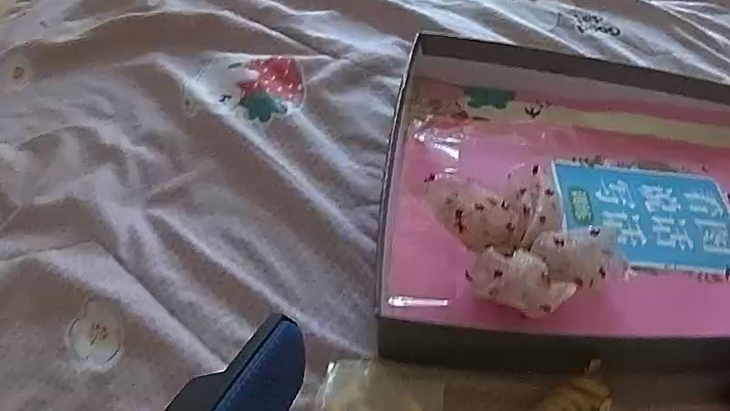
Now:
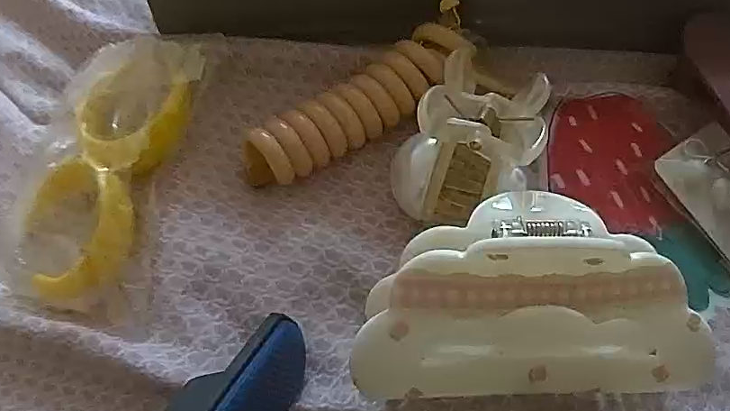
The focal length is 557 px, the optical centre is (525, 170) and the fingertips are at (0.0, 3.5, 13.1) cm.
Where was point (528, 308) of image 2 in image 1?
out of view
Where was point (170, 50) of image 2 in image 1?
[402, 382]
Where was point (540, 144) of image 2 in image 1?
out of view
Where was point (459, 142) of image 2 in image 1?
out of view
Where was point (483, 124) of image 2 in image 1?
out of view
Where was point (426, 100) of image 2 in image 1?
out of view
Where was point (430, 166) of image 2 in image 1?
out of view
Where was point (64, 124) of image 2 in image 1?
out of view
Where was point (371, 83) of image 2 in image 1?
out of view
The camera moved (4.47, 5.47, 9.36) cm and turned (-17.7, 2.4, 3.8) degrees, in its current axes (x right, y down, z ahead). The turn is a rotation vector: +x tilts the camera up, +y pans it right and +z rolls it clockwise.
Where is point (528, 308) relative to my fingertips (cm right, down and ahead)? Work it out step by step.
In image 1: out of view, so can't triangulate
Depth ≈ 10.3 cm
Right of the camera = (x - centre x) · depth / focal length = (528 - 525) · 10.3 / 557 = 0.1 cm
Down from the camera = (y - centre y) · depth / focal length = (308 - 170) · 10.3 / 557 = 2.6 cm
From the fingertips = (right, down, depth) - fingertips = (0.1, 2.6, 10.3) - (0.0, 3.5, 13.1) = (0.1, -0.9, -2.8) cm
If I closed now, would that point be between the fingertips? maybe
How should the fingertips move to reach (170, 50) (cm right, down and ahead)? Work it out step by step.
In image 1: (402, 382)
Lens distortion: too large to triangulate
Depth ≈ 13.4 cm
Right of the camera ≈ -10.2 cm
Down from the camera ≈ -3.5 cm
From the fingertips = (right, down, depth) - fingertips = (-10.2, -3.5, 13.4) - (0.0, 3.5, 13.1) = (-10.2, -7.0, 0.3) cm
If I closed now, would that point be between the fingertips? no
